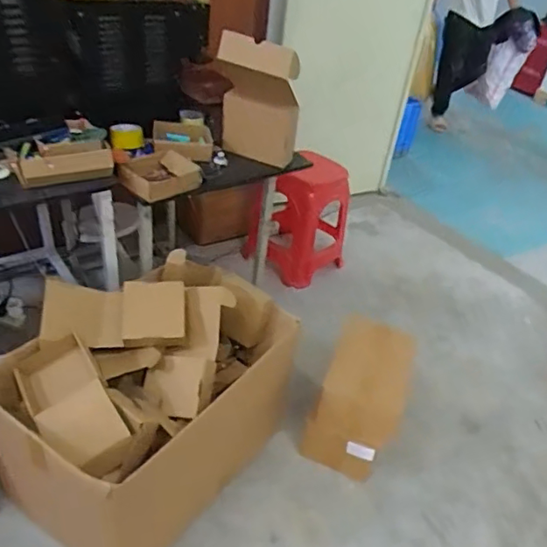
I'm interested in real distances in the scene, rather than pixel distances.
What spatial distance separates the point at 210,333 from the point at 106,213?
0.400m

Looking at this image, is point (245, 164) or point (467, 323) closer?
point (245, 164)

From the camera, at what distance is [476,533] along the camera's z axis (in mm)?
1493

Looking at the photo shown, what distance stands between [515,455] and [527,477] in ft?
0.260

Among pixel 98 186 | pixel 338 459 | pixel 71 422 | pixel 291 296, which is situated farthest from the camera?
pixel 291 296

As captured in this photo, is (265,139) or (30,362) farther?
(265,139)

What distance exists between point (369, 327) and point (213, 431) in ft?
1.786

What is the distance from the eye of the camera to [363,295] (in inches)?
85.74

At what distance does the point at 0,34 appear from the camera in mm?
1252

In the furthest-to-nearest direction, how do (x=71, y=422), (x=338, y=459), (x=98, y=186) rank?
(x=338, y=459)
(x=98, y=186)
(x=71, y=422)

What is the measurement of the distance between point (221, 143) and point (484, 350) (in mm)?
1342

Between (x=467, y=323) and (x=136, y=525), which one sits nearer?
(x=136, y=525)

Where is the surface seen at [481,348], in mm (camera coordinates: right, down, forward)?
(866, 316, 2229)

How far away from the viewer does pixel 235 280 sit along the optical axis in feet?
5.177

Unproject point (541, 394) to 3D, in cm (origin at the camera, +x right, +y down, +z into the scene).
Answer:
(103.0, 46.6, 203.8)

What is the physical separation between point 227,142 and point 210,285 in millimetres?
522

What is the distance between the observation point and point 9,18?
124.7 centimetres

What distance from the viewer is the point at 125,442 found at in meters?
1.144

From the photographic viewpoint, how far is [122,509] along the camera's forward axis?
4.723 feet

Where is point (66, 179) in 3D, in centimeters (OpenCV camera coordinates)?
(-46.2, -20.4, 127.3)

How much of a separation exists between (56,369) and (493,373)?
5.361 feet

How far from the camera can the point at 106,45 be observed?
141.1 centimetres

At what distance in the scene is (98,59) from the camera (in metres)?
1.423
